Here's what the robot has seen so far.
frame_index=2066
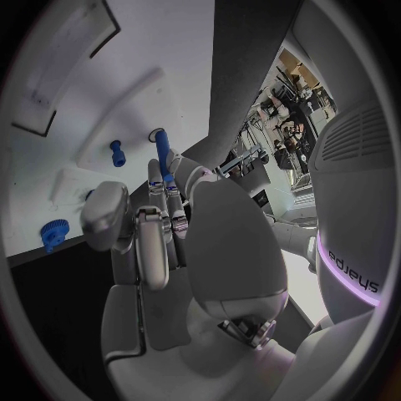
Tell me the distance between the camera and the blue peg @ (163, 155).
13.0 cm.
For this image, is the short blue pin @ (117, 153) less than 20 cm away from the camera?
Yes.
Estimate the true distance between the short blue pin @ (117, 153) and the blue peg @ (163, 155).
5.4 cm.
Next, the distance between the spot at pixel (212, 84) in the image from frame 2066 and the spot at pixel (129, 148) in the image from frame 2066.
12.2 cm.
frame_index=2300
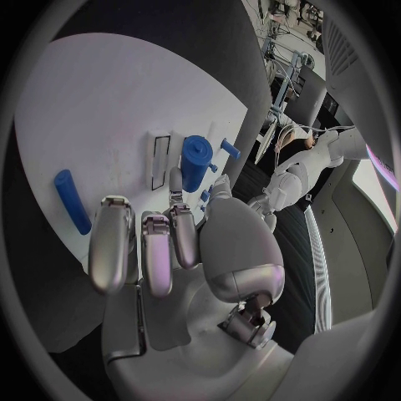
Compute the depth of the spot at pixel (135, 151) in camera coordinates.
9.8 cm.
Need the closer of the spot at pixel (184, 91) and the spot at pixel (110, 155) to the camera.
The spot at pixel (110, 155).
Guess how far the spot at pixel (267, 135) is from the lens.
124.1 cm.
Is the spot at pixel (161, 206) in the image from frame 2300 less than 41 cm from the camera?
Yes.
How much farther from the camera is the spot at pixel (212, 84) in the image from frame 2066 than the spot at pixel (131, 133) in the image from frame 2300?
2.7 cm.
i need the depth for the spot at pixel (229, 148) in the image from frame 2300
22.1 cm.
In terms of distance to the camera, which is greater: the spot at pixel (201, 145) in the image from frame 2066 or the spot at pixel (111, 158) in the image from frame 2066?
The spot at pixel (201, 145) in the image from frame 2066.
